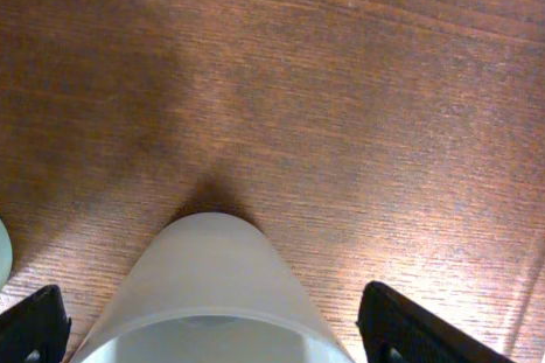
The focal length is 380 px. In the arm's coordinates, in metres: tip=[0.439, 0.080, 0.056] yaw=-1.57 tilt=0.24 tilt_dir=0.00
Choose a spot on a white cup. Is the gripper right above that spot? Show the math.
White cup: at (204, 307)
Going straight down, the gripper lands at: (214, 241)
Offset right in the picture: about -0.002 m
Offset up in the picture: about 0.010 m, after correcting for the viewing angle (in raw pixels, the point is below the landing spot)
Picture right, in the arm's axes = (cos(yaw), sin(yaw)) = (cos(-1.57), sin(-1.57)) = (0.001, -1.000)
Picture up, in the arm's axes = (-sin(yaw), cos(yaw)) = (1.000, 0.001)
Move = offset right * picture right + offset up * picture up = -0.002 * (0.001, -1.000) + 0.010 * (1.000, 0.001) = (0.010, 0.002) m
Goal = tip + move = (0.439, 0.080) + (0.010, 0.002) = (0.449, 0.082) m
Length of the move = sqrt(0.010^2 + 0.002^2) = 0.010 m
Lined up (within 0.02 m)? 0.010 < 0.02, so yes
